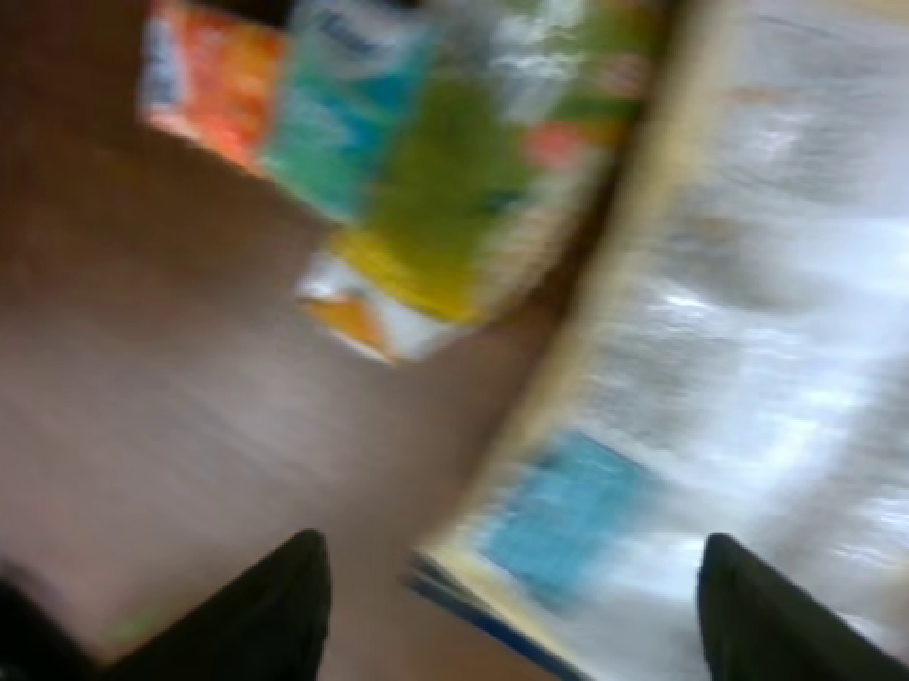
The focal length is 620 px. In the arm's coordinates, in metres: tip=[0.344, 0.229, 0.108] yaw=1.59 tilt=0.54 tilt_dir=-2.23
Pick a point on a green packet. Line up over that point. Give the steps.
Green packet: at (358, 38)
Going straight down, the gripper lands at: (666, 413)
Offset right in the image ≈ -0.097 m
Offset up in the image ≈ 0.123 m
Image right, in the arm's axes = (cos(yaw), sin(yaw)) = (cos(1.59), sin(1.59)) = (-0.019, 1.000)
Image up, in the arm's axes = (-sin(yaw), cos(yaw)) = (-1.000, -0.019)
Move = offset right * image right + offset up * image up = -0.097 * (-0.019, 1.000) + 0.123 * (-1.000, -0.019) = (-0.121, -0.099) m
Goal = tip + move = (0.344, 0.229) + (-0.121, -0.099) = (0.223, 0.130) m
Length of the move = sqrt((-0.121)^2 + (-0.099)^2) = 0.156 m
Lined up already (within 0.02 m)? 0.156 >= 0.02, so no
